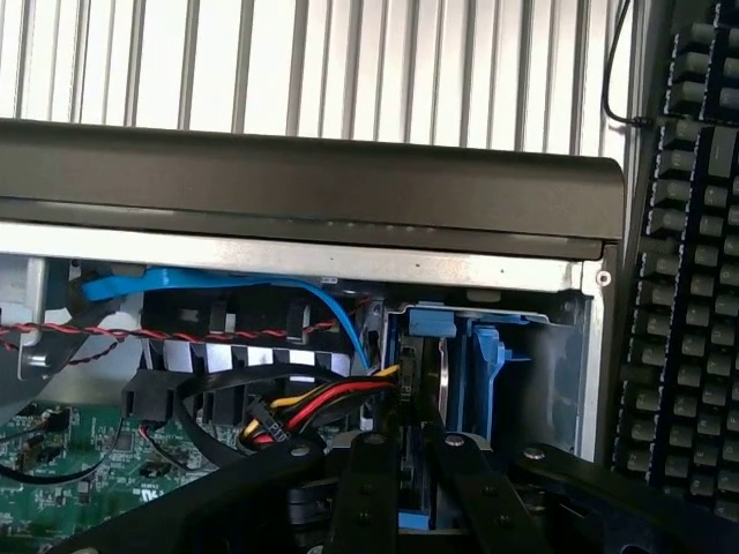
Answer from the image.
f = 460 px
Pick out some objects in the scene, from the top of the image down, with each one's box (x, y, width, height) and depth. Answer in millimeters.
black cable: [602, 0, 52, 128], 310 mm
black keyboard: [613, 1, 126, 521], 281 mm
green circuit board: [0, 405, 237, 149], 305 mm
black cable: [0, 419, 125, 67], 302 mm
black cable: [139, 425, 58, 47], 287 mm

